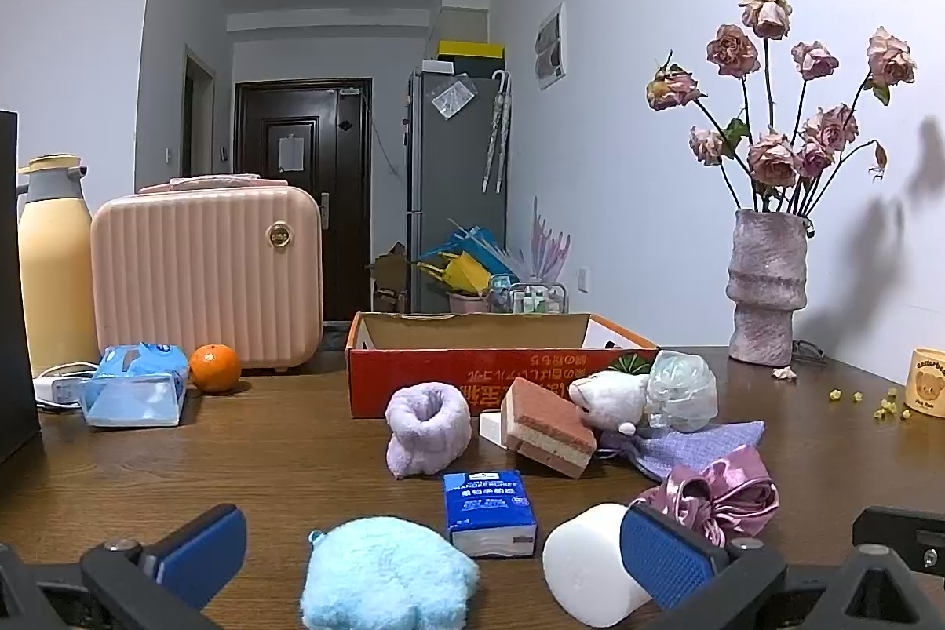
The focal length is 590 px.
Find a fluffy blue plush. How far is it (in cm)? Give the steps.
Location: (383, 580)
Edges: (307, 570), (471, 594)
Size in the image = sqrt((471 - 307)**2 + (594 - 570)**2) = 166 px
Actual size ~ 8.2 cm
Distance = focal length * actual size / size in the image = 590 * 8.2 / 166 = 29.1 cm
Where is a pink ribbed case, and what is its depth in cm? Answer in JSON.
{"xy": [217, 264], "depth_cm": 68.5}
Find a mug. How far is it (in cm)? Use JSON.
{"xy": [937, 391], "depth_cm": 55.9}
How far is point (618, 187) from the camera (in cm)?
182.5
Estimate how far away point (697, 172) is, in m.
1.340
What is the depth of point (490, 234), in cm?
331.8
